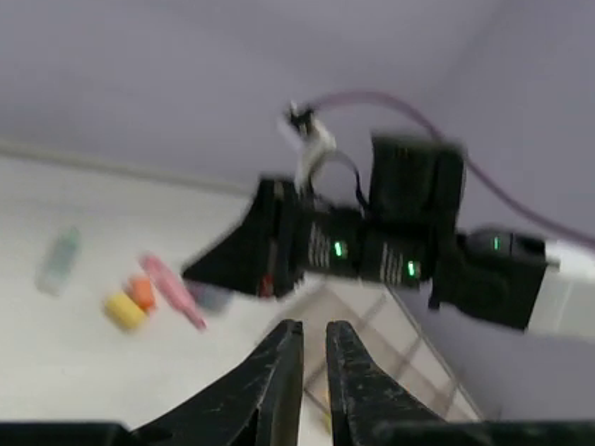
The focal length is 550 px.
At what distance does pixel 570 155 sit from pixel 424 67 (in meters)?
0.297

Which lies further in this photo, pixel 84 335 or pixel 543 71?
pixel 543 71

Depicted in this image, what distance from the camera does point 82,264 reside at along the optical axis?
623 millimetres

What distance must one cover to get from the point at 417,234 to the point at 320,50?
0.527m

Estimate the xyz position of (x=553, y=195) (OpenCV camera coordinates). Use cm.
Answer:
(39.9, -4.3, 84.1)

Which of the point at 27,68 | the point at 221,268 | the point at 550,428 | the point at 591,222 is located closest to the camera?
the point at 550,428

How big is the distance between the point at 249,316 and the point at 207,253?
0.902ft

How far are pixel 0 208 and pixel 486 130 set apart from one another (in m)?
0.731

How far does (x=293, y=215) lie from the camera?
0.412 m

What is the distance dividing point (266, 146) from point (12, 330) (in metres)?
0.530

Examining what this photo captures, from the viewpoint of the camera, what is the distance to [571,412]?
784mm

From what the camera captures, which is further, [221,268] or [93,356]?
[93,356]

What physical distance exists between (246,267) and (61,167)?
1.337 feet

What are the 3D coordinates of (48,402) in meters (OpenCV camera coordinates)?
(-0.214, 0.155, 0.477)

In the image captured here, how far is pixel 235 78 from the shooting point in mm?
821

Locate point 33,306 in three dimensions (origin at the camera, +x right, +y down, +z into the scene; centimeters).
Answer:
(-25.5, 8.2, 54.5)

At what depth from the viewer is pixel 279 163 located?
986 millimetres

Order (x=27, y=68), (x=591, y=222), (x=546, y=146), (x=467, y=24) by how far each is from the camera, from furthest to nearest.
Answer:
(x=467, y=24)
(x=546, y=146)
(x=591, y=222)
(x=27, y=68)

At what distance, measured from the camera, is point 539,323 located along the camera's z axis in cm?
38.0

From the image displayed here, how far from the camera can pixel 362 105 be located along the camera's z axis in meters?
0.975

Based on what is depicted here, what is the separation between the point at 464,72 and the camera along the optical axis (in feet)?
3.213

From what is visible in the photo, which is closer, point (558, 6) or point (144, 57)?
point (144, 57)

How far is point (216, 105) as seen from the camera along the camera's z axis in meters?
0.839
